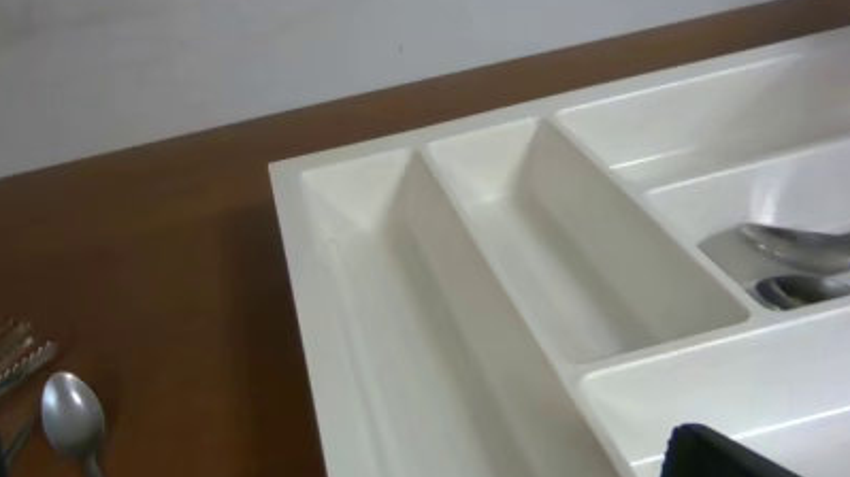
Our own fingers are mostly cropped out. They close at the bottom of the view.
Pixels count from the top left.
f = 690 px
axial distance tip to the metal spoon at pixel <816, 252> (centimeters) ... 23.4
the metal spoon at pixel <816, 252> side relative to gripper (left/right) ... right
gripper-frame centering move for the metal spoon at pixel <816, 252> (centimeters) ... right 24.2; down 9.5
